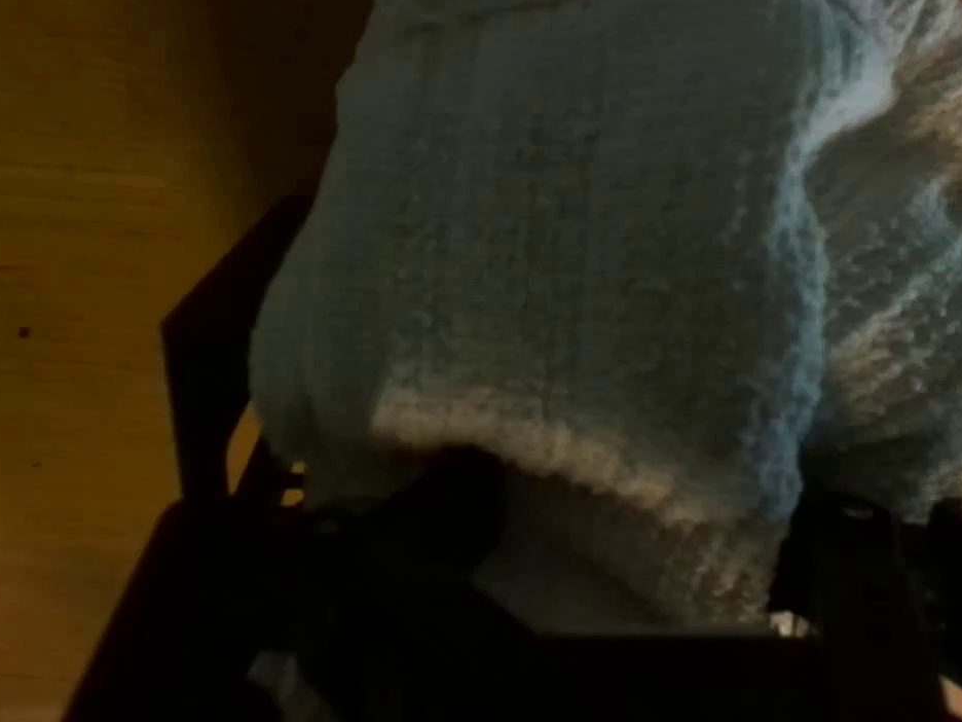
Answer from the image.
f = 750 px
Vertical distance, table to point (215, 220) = 0 mm
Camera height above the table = 254 mm
